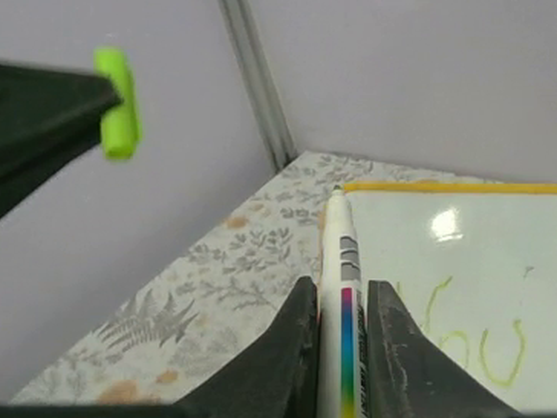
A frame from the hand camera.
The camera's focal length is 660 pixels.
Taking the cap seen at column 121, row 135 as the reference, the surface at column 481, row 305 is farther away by 15 cm.
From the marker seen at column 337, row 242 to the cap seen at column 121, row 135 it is 11 cm.
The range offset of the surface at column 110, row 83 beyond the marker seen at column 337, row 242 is 8 cm.
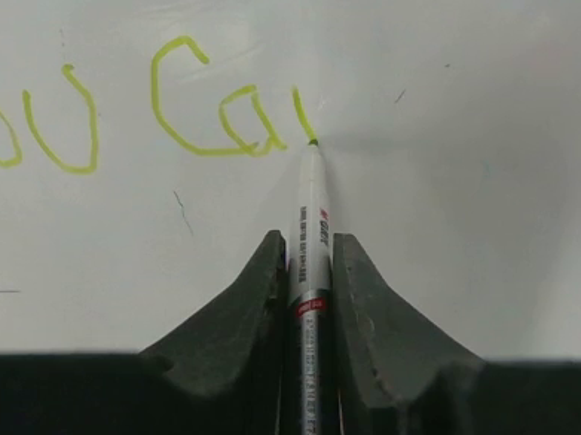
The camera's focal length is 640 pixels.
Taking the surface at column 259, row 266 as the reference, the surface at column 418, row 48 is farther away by 6 cm.
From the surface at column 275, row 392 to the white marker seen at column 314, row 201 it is 7 cm.
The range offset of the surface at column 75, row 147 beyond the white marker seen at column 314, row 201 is 6 cm.
